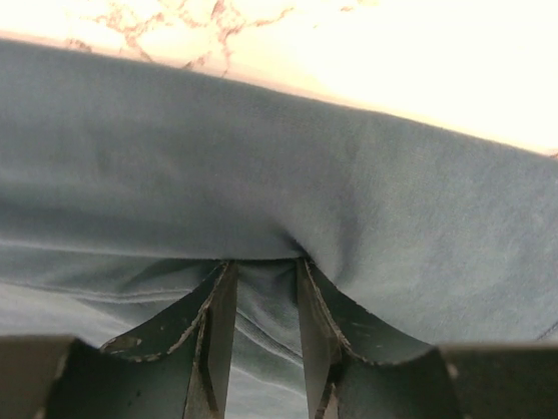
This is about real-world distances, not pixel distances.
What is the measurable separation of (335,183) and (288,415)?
5.42 inches

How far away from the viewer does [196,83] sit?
11.9cm

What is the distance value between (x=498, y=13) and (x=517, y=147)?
3.8 centimetres

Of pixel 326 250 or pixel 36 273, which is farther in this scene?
pixel 36 273

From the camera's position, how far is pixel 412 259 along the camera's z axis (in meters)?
0.137

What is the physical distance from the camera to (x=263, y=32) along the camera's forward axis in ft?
0.357

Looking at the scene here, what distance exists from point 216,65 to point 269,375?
138 mm

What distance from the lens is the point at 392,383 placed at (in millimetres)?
42

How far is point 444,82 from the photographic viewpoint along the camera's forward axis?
0.109m

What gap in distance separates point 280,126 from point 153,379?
0.293 feet

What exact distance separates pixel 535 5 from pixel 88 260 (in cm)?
17.2

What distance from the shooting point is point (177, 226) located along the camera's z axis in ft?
0.479

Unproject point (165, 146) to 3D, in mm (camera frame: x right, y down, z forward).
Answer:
(-38, -21, 130)

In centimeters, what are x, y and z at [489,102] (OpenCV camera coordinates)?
(5.8, -3.0, 11.0)

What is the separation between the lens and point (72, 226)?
0.499ft

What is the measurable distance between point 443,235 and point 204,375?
0.094 m

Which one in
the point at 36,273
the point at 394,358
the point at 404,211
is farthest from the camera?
the point at 36,273

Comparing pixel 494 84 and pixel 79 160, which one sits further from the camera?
pixel 79 160

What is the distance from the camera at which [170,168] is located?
134mm

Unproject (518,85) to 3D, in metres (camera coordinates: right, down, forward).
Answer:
(0.065, -0.033, 0.107)

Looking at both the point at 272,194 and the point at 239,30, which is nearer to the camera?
the point at 239,30

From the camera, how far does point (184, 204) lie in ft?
0.462

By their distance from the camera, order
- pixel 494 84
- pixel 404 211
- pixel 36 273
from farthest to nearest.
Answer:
1. pixel 36 273
2. pixel 404 211
3. pixel 494 84
